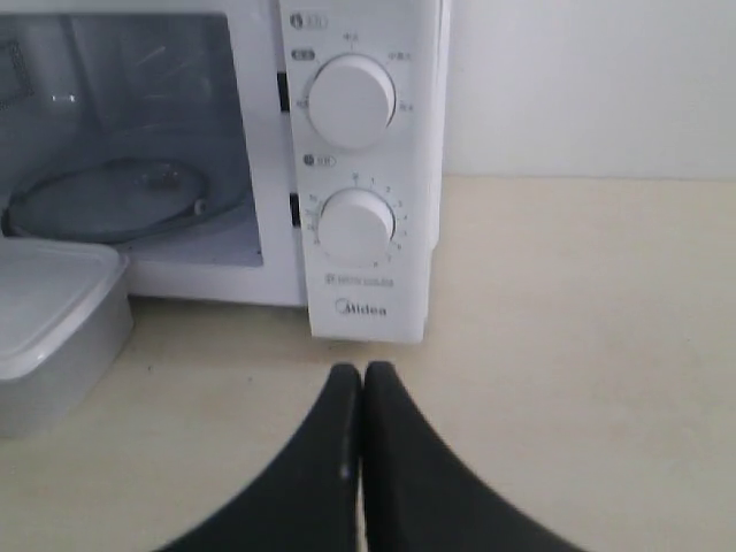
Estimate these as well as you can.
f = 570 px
1. In three-dimensional space, how far apart are the point at x=689, y=329 and the dial panel near x=357, y=174?
About 10.7 in apart.
2. In three-dimensional space, how far apart are the point at x=570, y=219 and the container near x=51, y=327?
About 17.7 in apart.
3. In three-dimensional space, how far apart are the point at x=229, y=513 and the point at x=527, y=423?
About 12.3 in apart.
4. In three-dimensional space, how far apart are the point at x=599, y=56 and the point at x=671, y=268?
About 8.8 in apart.
5. Camera distance of the dial panel near x=357, y=174?
Its depth is about 12.9 in.
6. Say the depth of the container near x=51, y=327.
Depth: 13.7 in.
